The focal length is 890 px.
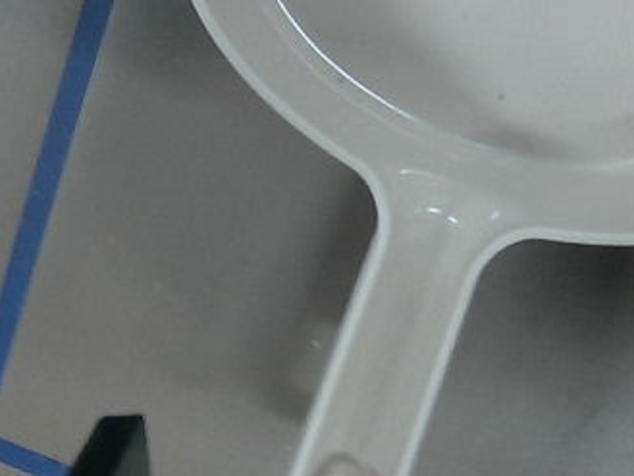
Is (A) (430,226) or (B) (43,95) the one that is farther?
(B) (43,95)

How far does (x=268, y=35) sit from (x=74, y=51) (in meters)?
0.07

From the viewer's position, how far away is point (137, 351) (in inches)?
12.82

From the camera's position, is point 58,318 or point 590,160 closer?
point 590,160

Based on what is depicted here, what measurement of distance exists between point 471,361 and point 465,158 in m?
0.07

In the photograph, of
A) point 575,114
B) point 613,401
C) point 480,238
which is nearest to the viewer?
point 480,238

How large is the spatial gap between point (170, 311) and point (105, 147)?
63mm

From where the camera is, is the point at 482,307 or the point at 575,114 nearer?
the point at 575,114

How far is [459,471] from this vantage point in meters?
0.32

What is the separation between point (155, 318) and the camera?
0.32m

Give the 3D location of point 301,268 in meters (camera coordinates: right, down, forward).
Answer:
(-0.005, 0.011, 0.314)

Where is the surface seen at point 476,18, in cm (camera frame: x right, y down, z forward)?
(5.1, -7.1, 28.6)

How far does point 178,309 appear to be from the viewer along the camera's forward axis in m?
0.32

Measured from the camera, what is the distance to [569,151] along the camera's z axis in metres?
0.29

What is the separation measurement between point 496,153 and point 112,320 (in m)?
0.15

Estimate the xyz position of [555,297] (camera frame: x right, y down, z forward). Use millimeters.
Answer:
(83, 21, 305)

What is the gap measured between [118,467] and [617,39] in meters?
0.22

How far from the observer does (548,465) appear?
31.2cm

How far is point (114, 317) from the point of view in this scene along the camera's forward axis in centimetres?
32.5

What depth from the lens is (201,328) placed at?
32.1 centimetres

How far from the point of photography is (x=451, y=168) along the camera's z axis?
27.7 centimetres

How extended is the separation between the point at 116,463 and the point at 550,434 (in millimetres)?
219

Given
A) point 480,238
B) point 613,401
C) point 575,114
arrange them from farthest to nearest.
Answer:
point 613,401
point 575,114
point 480,238
